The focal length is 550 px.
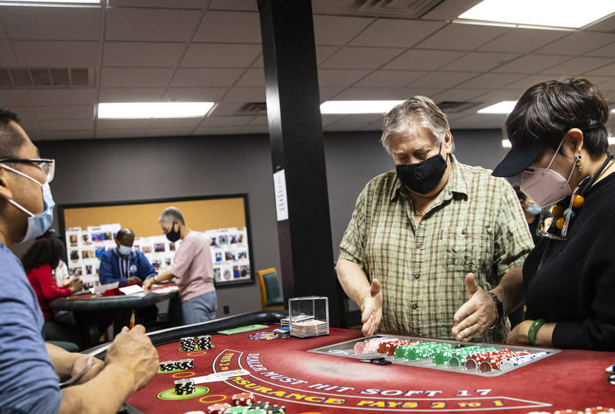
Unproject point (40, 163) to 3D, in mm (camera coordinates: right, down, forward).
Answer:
(-645, -104, 1307)

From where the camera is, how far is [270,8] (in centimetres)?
379

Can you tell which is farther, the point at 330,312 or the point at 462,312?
the point at 330,312

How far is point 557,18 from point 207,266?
12.6 ft

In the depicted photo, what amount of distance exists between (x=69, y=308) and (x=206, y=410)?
3.98 meters

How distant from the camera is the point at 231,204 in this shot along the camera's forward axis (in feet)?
27.6

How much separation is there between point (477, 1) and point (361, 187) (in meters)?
5.11

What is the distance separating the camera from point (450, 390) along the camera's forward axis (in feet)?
4.10

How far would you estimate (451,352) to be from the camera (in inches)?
60.4

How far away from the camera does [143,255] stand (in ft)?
21.1

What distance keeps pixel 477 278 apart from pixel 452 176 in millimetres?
420

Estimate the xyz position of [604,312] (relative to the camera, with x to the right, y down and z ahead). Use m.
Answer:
(0.77, 0.28, 1.45)

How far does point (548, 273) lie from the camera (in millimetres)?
1626

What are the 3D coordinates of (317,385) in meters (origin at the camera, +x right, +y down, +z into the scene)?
(0.02, 0.45, 1.37)

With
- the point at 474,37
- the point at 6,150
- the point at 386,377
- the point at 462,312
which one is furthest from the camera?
the point at 474,37

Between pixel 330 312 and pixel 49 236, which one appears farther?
pixel 49 236

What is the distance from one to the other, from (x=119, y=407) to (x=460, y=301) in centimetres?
141

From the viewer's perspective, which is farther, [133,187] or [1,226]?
[133,187]

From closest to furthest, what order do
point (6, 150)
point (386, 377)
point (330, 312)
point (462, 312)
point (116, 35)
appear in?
point (6, 150) → point (386, 377) → point (462, 312) → point (330, 312) → point (116, 35)

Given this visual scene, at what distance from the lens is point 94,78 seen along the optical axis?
17.2ft

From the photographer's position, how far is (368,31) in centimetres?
472

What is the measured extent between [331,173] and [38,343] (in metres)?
8.07

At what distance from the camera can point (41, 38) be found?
4209 mm
